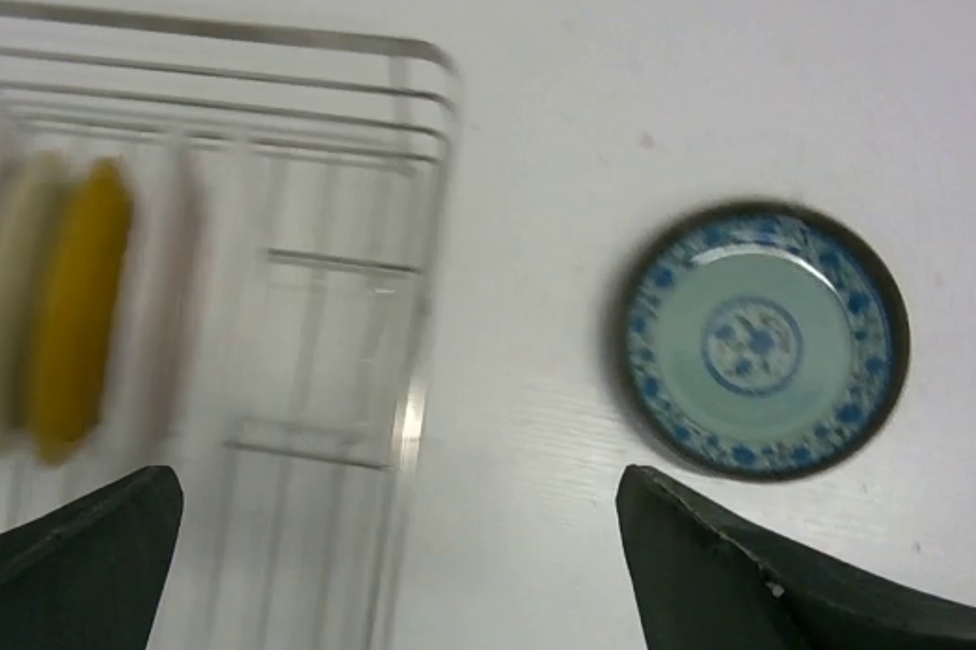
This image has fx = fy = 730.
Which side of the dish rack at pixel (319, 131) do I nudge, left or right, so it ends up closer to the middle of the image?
Left
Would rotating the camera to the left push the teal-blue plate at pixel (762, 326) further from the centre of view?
Yes
